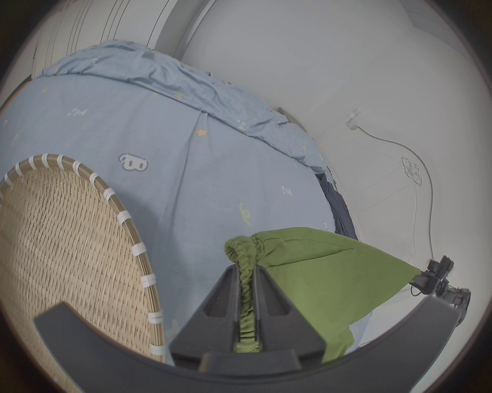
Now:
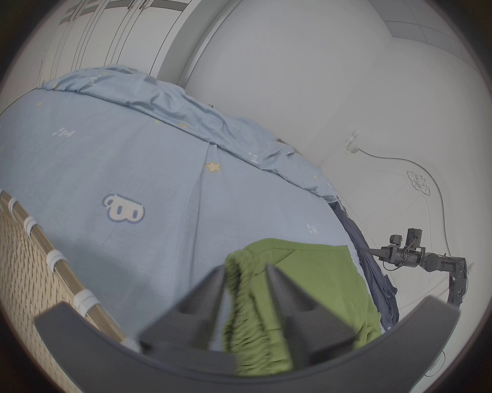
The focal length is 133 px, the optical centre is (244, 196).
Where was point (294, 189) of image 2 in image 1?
[279, 156]
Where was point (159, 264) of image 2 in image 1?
[156, 196]
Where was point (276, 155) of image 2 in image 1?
[265, 123]
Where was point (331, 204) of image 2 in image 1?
[318, 175]
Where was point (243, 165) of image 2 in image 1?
[230, 132]
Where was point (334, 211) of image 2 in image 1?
[319, 182]
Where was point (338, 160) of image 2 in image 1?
[336, 135]
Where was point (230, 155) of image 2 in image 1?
[219, 123]
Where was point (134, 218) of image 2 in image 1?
[141, 168]
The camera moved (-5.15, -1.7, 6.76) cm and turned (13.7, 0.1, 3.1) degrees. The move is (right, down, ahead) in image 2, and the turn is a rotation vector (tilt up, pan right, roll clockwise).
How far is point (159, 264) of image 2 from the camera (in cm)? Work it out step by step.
Same point in image 1: (156, 196)
Lens distortion: too large to triangulate
Depth by eye ≈ 10.6 cm
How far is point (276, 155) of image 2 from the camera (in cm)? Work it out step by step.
Same point in image 1: (265, 123)
Lens distortion: too large to triangulate
Depth by eye ≈ 49.3 cm
